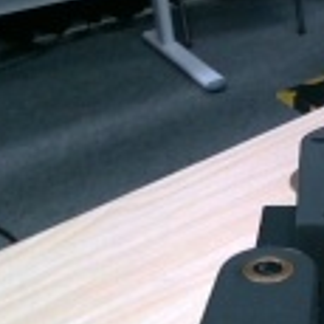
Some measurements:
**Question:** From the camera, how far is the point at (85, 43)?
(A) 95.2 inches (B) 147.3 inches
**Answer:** A

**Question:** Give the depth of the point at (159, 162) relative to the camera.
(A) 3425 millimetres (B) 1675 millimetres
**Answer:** B

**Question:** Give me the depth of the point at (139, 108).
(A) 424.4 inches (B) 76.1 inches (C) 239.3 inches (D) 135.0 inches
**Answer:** B

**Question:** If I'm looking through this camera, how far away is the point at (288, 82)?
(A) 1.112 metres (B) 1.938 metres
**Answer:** B

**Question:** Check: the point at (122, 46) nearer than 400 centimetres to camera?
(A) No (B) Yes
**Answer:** B

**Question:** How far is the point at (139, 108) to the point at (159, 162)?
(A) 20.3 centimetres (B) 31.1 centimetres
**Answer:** B

